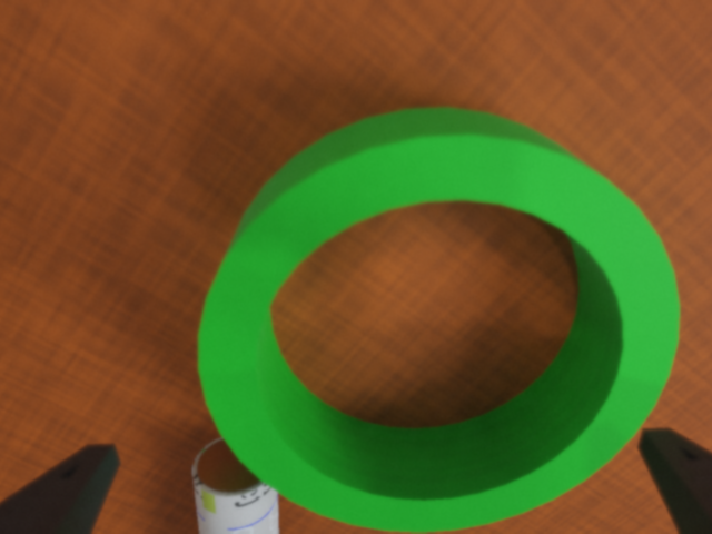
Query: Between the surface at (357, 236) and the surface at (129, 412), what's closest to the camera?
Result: the surface at (357, 236)
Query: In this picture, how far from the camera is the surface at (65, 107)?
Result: 4.4 inches
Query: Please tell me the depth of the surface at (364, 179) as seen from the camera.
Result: 3.7 inches
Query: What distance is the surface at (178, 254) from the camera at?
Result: 5.0 inches
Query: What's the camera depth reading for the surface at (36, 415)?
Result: 5.8 inches
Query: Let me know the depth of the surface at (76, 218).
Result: 4.8 inches
